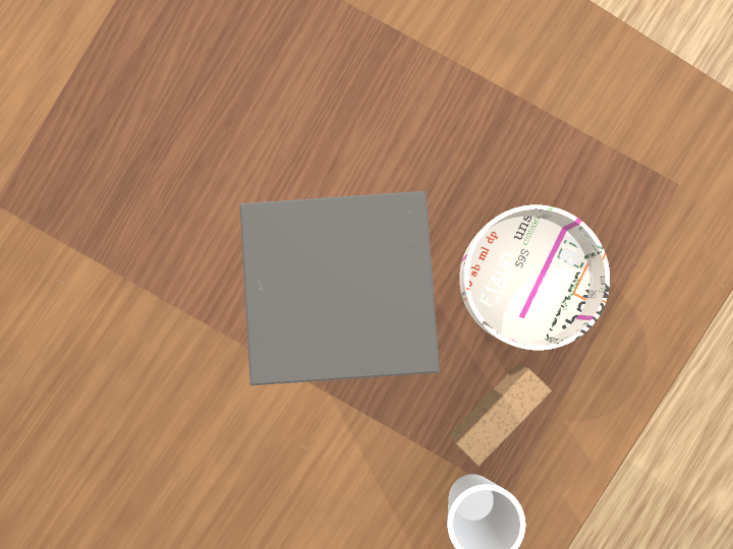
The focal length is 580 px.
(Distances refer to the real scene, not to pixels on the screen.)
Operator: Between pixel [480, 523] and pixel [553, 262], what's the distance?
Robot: 186 millimeters.
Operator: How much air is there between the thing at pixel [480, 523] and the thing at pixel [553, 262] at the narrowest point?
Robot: 87 millimeters.
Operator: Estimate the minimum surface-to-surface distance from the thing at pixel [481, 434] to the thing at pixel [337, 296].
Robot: 67 millimeters.
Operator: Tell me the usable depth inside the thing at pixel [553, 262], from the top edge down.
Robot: 24 millimeters.
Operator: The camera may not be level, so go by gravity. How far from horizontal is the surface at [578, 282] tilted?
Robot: 0 deg.
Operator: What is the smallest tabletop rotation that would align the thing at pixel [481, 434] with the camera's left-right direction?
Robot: 45 deg.
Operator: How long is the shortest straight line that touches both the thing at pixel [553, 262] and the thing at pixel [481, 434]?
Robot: 12 millimeters.
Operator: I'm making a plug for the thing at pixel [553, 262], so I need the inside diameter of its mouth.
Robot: 90 millimeters.
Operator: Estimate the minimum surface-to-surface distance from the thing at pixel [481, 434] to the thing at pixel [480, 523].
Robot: 9 millimeters.
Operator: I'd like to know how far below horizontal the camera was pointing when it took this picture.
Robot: 87 deg.
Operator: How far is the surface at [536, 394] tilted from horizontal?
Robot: 0 deg.
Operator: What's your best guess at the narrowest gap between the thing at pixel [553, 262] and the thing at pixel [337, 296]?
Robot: 39 millimeters.
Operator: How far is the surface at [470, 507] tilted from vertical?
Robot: 90 deg.
